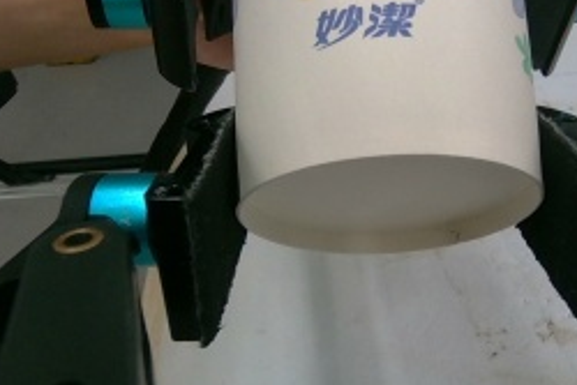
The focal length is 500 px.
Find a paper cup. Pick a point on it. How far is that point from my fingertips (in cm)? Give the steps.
Where the fingertips would meet: pixel (380, 201), depth ≈ 11.2 cm
Paper cup: pixel (386, 137), depth ≈ 6.8 cm
Forward = object depth - fingertip depth = 6.8 - 11.2 = -4.4 cm
Right of the fingertips ≈ -0.3 cm
Down from the fingertips ≈ -1.1 cm
Distance = sqrt(forward^2 + right^2 + down^2) = sqrt((-4.4)^2 + (-0.3)^2 + (-1.1)^2) = 4.5 cm
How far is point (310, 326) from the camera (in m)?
0.232
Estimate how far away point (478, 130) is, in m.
0.071
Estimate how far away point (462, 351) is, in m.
0.217
